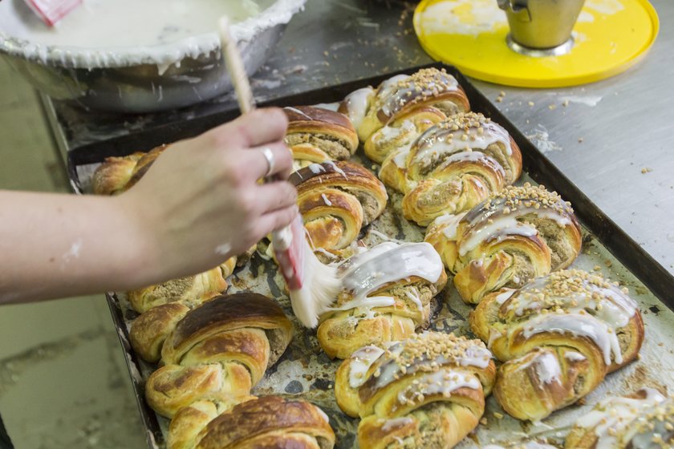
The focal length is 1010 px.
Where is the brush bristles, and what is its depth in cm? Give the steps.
Location: (314, 289)
Endpoints: (307, 242), (310, 328)
Size in the image = √((310 − 307)² + (328 − 242)²) = 86 px
Real size ≈ 6.2 cm
Depth = focal length × real size ÷ size in the image = 1010 × 6.2 ÷ 86 = 72.8 cm
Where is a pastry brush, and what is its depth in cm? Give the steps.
Location: (289, 238)
Endpoints: (221, 19), (318, 322)
Size in the image = √((318 − 221)² + (322 − 19)²) = 318 px
Real size ≈ 21.9 cm
Depth = focal length × real size ÷ size in the image = 1010 × 21.9 ÷ 318 = 69.6 cm
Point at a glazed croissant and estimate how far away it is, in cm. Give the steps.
Location: (557, 340)
Endpoints: (499, 369), (635, 303)
Size in the image = √((635 − 499)² + (369 − 303)²) = 151 px
Real size ≈ 10.4 cm
Depth = focal length × real size ÷ size in the image = 1010 × 10.4 ÷ 151 = 69.6 cm
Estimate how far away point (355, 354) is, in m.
0.70
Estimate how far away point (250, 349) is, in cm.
70.8
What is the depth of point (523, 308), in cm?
71.3
